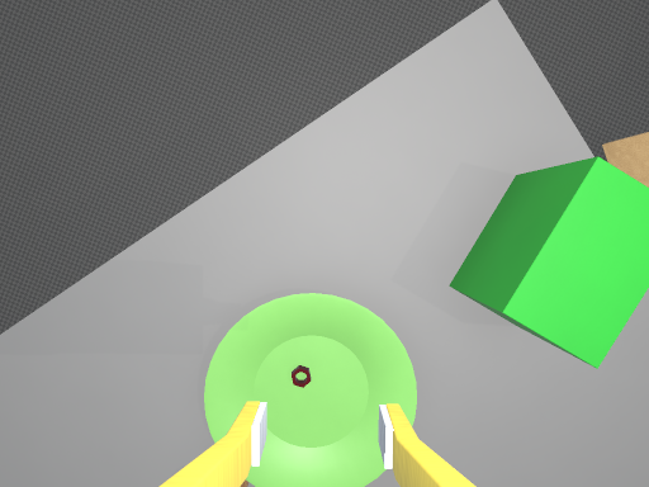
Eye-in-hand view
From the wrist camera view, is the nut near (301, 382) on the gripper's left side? yep
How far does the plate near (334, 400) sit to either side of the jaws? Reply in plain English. To be in line with the plate near (334, 400), the fingertips should slide 0.7cm right.
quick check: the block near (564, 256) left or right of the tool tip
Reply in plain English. From the hand's current position, the block near (564, 256) is to the right.
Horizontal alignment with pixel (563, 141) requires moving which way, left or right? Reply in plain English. For alignment with pixel (563, 141), the direction of travel is right.
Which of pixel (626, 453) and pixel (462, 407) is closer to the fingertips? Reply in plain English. Comparing distances from the fingertips to pixel (462, 407) and to pixel (626, 453), the shorter one belongs to pixel (462, 407).
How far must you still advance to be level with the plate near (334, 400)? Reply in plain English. To be level with the plate near (334, 400), the gripper must still advance 14.6cm.
